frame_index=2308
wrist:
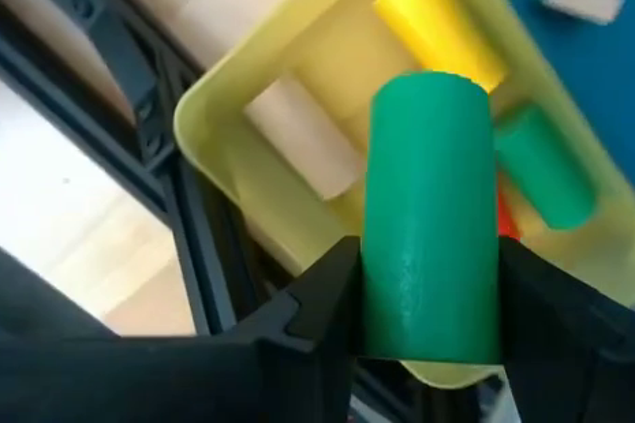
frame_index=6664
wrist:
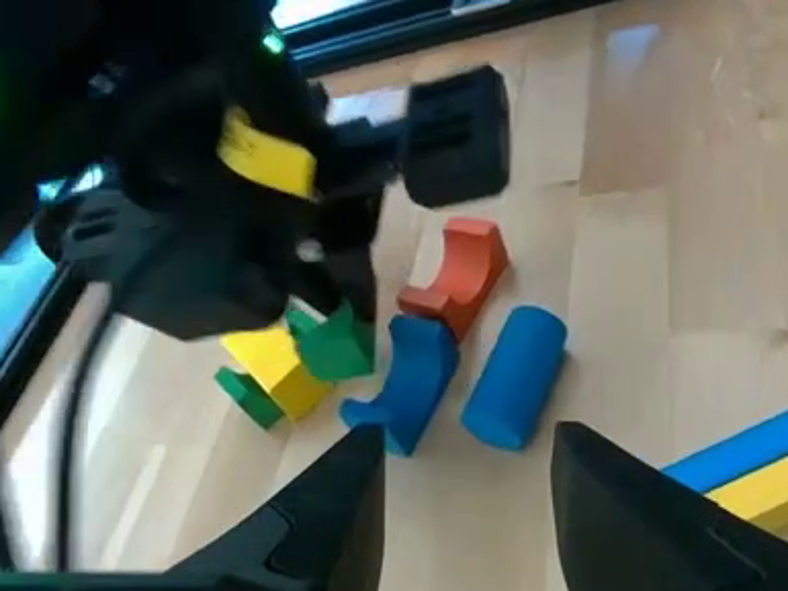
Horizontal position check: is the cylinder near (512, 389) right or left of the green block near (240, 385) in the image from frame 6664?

Right

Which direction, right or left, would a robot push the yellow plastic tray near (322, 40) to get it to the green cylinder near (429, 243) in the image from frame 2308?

Right

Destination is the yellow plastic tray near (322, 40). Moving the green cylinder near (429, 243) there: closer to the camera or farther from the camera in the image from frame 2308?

Farther

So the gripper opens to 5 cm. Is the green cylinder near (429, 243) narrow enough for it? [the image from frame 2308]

Yes

